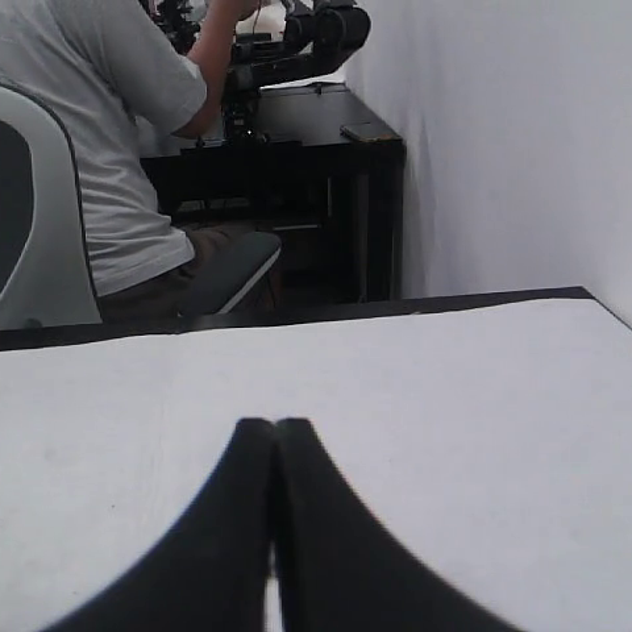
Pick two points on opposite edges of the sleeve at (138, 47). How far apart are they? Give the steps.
Actual span ≈ 10.7 cm
Edges: (104, 78), (159, 29)
Span in pixels = √((159 − 104)² + (78 − 29)²) = 74 px
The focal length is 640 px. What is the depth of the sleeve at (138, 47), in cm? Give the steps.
Depth = focal length × actual span ÷ span in pixels = 640 × 10.7 ÷ 74 = 92.5 cm
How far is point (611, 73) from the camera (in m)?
0.556
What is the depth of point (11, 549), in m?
0.369
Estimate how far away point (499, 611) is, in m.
0.315
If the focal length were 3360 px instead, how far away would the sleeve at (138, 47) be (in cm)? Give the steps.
Depth = focal length × actual span ÷ span in pixels = 3360 × 10.7 ÷ 74 = 485.8 cm
